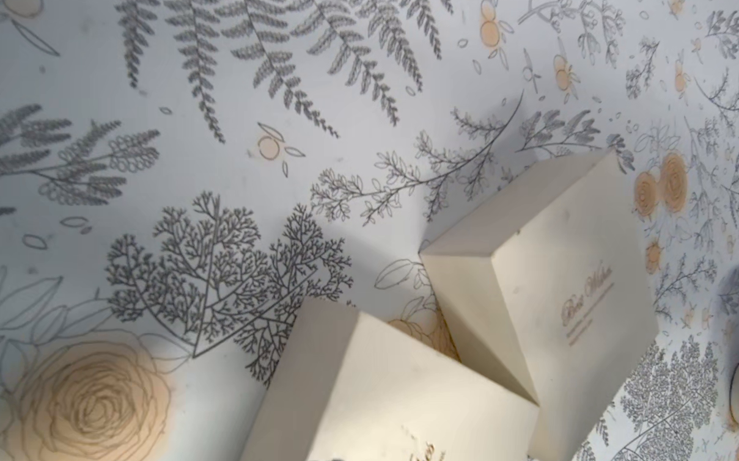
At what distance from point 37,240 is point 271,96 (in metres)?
0.081

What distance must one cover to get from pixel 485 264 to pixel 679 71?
268 mm

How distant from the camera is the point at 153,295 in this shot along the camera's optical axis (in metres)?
0.115

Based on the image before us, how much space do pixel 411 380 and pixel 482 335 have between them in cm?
5.9

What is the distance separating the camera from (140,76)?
0.115 metres

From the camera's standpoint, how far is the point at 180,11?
4.81 inches

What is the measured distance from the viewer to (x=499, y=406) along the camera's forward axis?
14.5 centimetres

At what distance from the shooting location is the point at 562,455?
6.77 inches

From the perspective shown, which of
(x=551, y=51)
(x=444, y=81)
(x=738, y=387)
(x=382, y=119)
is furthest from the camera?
(x=738, y=387)

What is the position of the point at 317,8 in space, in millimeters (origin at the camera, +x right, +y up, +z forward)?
(-20, 75, 150)

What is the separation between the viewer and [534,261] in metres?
0.162

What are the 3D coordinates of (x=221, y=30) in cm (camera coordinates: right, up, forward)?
(-4.8, 6.0, 13.0)

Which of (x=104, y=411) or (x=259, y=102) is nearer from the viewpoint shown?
(x=104, y=411)

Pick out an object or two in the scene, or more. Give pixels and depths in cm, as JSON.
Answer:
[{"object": "jewelry box", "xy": [367, 453], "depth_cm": 11.2}]

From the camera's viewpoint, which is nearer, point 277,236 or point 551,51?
point 277,236

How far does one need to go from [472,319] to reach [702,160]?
28.0 centimetres

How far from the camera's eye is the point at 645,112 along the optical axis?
29.2 centimetres

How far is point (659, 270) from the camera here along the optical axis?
0.989ft
